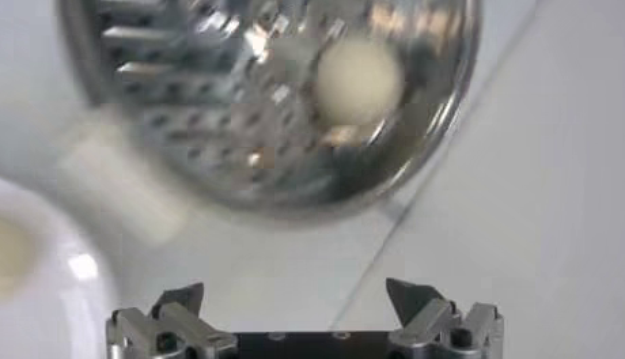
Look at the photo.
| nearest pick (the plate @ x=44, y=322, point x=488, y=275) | plate @ x=44, y=322 |
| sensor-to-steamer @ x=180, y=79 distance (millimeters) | 314 |
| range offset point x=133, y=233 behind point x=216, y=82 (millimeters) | 122 |
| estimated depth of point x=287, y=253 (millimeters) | 545 |
